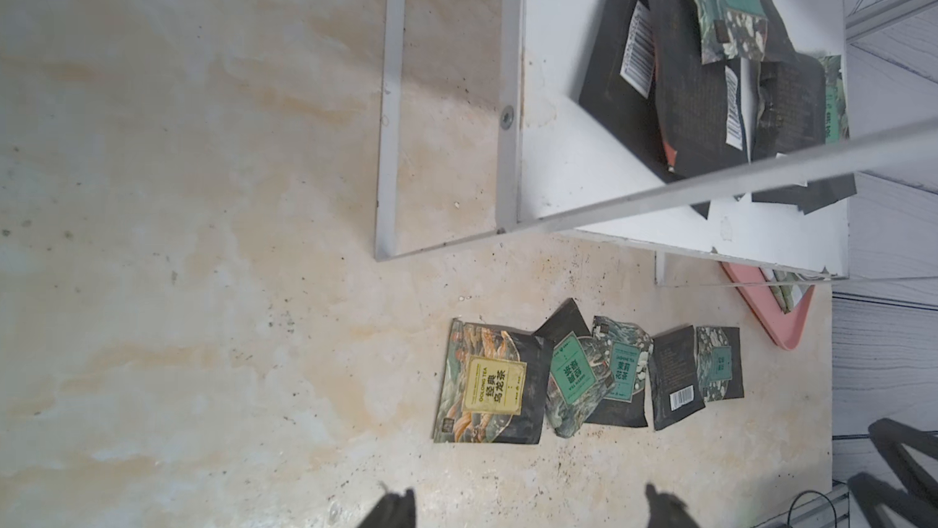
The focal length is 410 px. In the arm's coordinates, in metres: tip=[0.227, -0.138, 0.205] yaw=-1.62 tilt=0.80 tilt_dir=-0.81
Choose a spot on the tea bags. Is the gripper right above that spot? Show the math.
Tea bags: pixel (711, 70)
Where the gripper would land: (330, 381)
Error right in the image ≈ 0.121 m
Error up in the image ≈ 0.142 m
Image right, in the arm's axes = (cos(yaw), sin(yaw)) = (cos(-1.62), sin(-1.62)) = (-0.049, -0.999)
Image up, in the arm's axes = (-sin(yaw), cos(yaw)) = (0.999, -0.049)
Move = error right × image right + error up × image up = 0.121 × (-0.049, -0.999) + 0.142 × (0.999, -0.049) = (0.136, -0.128) m
Target = tip + move = (0.227, -0.138) + (0.136, -0.128) = (0.363, -0.266) m
Distance to move = √(0.136² + (-0.128)²) = 0.187 m
Lined up (within 0.02 m)? 0.187 ≥ 0.02, so no
